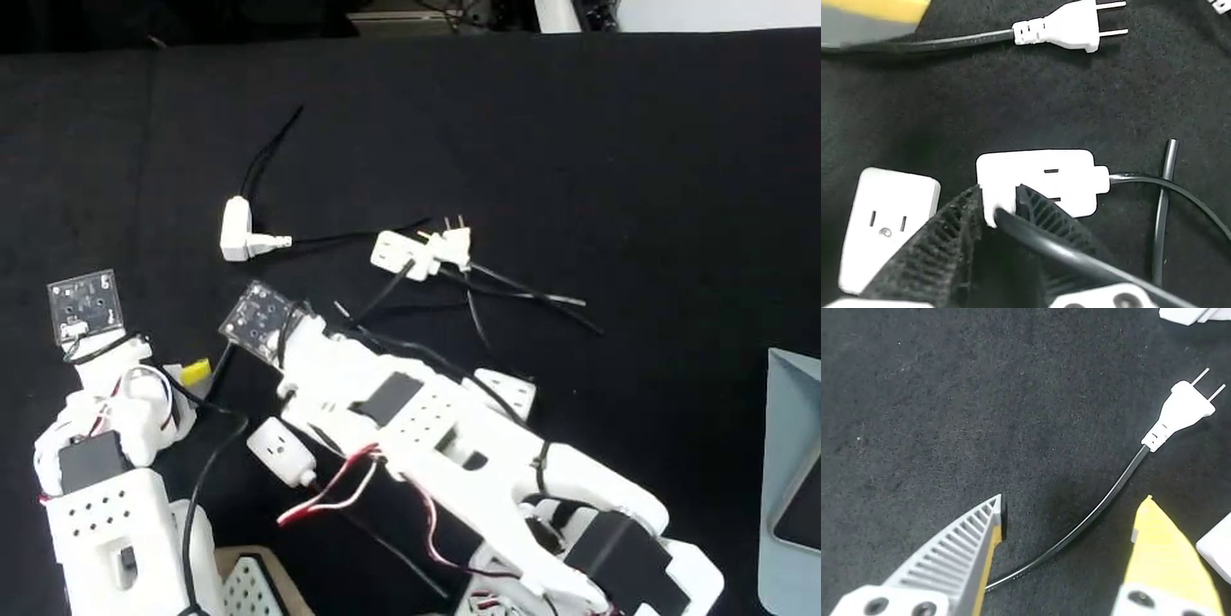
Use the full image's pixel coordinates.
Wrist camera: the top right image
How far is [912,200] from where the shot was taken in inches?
5.18

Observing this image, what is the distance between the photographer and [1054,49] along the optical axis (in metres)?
0.161

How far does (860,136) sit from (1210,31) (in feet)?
0.583

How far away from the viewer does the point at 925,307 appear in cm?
7.4

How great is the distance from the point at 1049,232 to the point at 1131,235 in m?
0.071

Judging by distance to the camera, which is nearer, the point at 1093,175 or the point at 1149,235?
the point at 1093,175

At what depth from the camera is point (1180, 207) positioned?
0.163 metres

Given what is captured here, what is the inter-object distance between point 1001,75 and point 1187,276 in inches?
5.16

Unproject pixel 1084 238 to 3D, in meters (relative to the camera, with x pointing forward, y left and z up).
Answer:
(0.098, -0.017, -0.025)

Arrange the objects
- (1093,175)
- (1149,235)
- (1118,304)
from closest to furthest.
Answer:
1. (1118,304)
2. (1093,175)
3. (1149,235)

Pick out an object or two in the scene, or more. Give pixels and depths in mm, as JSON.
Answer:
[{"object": "socket", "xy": [1045, 174], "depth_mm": 138}]

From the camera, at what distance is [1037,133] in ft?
0.520

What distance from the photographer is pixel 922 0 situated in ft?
0.340

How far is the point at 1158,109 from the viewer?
16.4 cm

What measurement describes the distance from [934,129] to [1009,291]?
8.2cm

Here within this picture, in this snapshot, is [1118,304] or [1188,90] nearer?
[1118,304]

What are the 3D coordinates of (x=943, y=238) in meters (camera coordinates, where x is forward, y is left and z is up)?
(0.101, 0.025, -0.026)

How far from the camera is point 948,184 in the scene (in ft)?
0.503
